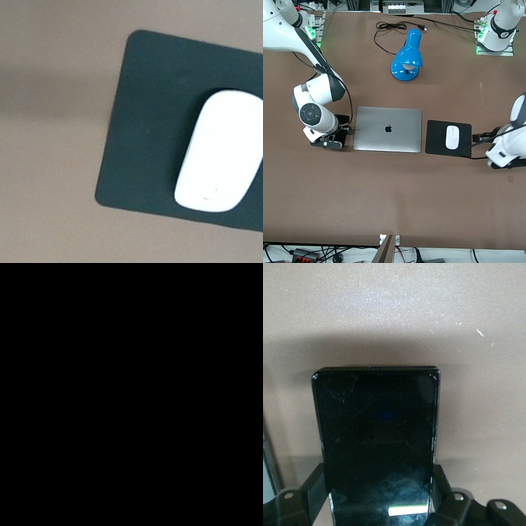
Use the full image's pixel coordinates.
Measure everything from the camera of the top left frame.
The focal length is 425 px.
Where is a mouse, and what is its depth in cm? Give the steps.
Pixel: (222, 151)
Edges: (190, 141), (260, 165)
Apparent size = √((260 - 190)² + (165 - 141)²) = 74 px
Physical size ≈ 6.1 cm
Depth = focal length × physical size / apparent size = 425 × 6.1 / 74 = 35.0 cm
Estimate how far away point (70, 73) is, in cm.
32.4
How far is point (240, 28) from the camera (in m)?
0.31
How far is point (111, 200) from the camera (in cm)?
37.6
